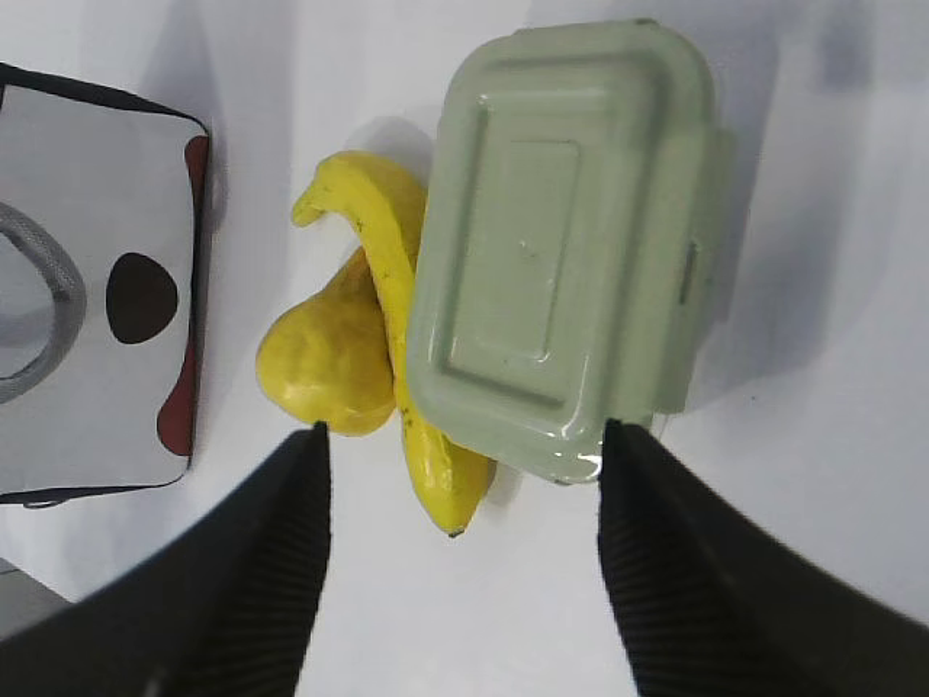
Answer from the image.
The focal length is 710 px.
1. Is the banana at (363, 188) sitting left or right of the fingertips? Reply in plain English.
In the photo, the banana at (363, 188) is found to the left of the gripper.
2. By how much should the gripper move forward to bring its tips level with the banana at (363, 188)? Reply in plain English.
The remaining forward travel before the fingers are even with the banana at (363, 188) is 21.1 centimetres.
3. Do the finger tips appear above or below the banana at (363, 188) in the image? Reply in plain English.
In the image, the finger tips are below the banana at (363, 188).
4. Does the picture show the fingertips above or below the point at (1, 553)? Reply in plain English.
In the picture, the fingertips are above the point at (1, 553).
